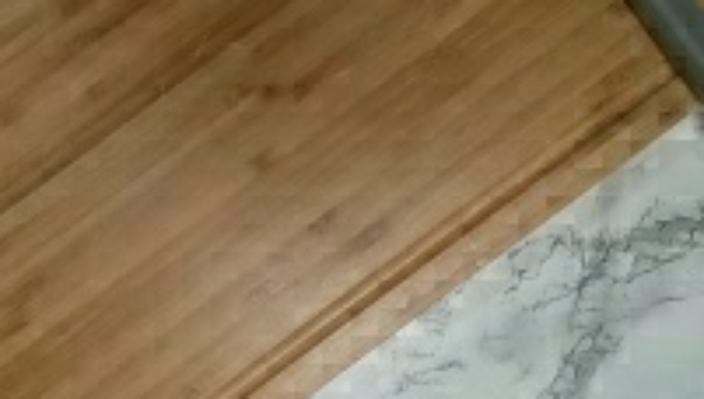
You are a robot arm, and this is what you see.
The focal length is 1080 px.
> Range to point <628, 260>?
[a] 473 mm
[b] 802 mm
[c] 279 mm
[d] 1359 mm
[a]
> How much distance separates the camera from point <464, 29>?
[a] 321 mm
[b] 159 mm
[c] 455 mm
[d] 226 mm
[c]
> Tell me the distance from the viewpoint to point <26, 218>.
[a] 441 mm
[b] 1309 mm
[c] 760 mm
[a]
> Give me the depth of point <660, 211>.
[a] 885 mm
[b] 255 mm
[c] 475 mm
[c]
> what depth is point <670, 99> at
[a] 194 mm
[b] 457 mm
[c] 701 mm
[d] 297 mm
[b]
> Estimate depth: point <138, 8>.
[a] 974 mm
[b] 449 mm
[b]
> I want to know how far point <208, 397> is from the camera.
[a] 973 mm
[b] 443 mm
[b]
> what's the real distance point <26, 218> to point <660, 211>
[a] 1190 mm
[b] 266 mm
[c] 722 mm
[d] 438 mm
[b]
